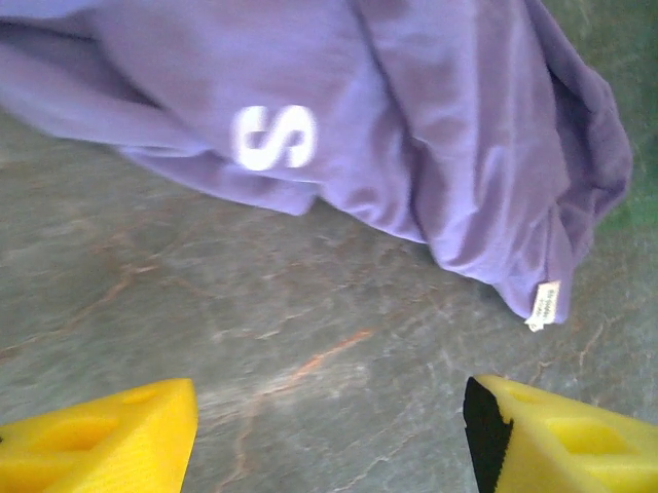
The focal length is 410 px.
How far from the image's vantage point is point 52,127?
0.503ft

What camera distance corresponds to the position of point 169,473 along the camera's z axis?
81 millimetres

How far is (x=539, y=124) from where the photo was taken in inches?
9.27

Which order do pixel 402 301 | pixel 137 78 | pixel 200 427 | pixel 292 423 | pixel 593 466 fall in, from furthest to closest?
pixel 402 301 → pixel 292 423 → pixel 200 427 → pixel 137 78 → pixel 593 466

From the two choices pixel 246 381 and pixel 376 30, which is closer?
pixel 376 30

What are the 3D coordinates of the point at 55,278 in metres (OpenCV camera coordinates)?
(-0.117, 0.014, 0.175)

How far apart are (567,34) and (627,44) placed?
0.217 ft

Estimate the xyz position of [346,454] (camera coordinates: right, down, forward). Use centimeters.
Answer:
(1.4, 12.5, 24.3)

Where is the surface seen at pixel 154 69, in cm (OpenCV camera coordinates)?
(-6.1, -6.5, 14.5)

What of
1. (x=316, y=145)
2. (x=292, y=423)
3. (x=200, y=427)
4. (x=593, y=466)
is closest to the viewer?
(x=593, y=466)

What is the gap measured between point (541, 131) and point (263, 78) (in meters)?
0.174

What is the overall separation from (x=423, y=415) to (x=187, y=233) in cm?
18.8

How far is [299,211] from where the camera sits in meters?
0.208

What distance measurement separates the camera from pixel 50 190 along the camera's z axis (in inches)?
6.73

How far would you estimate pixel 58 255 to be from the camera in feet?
0.572

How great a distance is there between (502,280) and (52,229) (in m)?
0.239

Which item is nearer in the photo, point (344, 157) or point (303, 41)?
point (303, 41)

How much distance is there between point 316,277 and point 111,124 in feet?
0.400

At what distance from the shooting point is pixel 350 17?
6.44 inches

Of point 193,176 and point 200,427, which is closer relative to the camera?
point 193,176

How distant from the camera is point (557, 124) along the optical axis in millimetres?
261

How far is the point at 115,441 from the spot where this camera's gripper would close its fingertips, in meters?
0.045

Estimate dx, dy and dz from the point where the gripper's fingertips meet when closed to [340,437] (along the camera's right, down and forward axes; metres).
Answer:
(0.009, 0.078, 0.147)

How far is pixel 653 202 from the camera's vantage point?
337 mm

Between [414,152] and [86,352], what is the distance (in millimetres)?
182

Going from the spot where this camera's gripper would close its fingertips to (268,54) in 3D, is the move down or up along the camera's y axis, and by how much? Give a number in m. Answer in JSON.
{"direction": "up", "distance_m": 0.107}

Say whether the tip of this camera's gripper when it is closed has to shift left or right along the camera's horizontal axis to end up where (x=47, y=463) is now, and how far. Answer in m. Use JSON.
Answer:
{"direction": "left", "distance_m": 0.042}
